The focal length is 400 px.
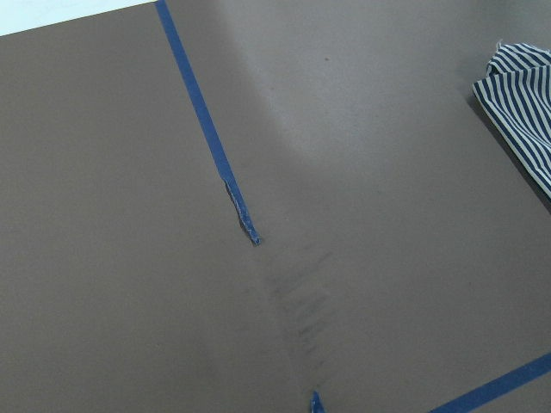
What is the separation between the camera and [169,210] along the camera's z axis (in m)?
0.298

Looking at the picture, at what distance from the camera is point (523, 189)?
319 mm

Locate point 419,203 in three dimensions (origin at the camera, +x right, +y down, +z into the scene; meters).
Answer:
(0.111, -0.004, 0.309)

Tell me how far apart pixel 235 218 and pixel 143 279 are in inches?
3.04

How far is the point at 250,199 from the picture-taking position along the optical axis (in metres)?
0.304

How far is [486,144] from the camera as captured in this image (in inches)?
13.15

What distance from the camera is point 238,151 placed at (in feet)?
1.047

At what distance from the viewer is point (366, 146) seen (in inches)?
12.88

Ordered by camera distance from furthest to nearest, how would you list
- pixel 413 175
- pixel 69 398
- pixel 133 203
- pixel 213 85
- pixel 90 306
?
1. pixel 213 85
2. pixel 413 175
3. pixel 133 203
4. pixel 90 306
5. pixel 69 398

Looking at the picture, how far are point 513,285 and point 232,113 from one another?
25.1cm

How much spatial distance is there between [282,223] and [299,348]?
0.292ft

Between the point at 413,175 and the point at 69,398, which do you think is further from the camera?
the point at 413,175

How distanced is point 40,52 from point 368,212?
0.314 metres

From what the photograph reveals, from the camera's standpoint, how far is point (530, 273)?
0.956ft

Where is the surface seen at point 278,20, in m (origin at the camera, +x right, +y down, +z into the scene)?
(0.002, -0.178, 0.377)

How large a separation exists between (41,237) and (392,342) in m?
0.255

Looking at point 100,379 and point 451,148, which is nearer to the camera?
point 100,379

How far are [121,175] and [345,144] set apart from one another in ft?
0.584

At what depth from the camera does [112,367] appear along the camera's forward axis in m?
0.255

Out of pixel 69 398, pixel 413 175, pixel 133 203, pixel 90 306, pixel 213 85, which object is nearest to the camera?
pixel 69 398

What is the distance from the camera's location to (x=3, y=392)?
246 millimetres

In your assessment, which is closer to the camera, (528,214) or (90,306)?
(90,306)

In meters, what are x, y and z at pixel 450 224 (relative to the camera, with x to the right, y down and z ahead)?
(0.132, 0.012, 0.304)
